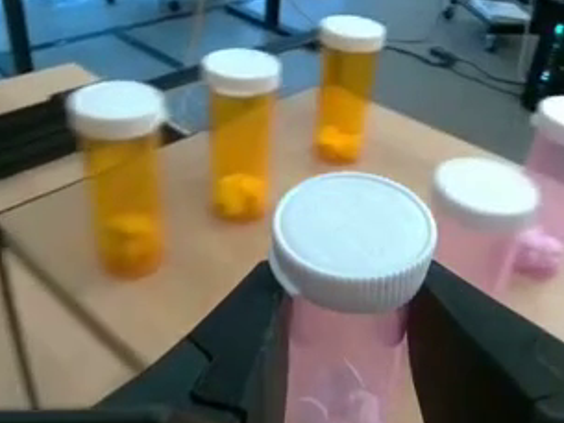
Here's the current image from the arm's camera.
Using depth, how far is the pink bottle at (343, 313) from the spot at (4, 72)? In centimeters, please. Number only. 280.1
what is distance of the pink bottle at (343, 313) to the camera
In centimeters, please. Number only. 8.7
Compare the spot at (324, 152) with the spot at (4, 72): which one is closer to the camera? spot at (324, 152)
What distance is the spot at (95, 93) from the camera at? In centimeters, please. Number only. 17.9
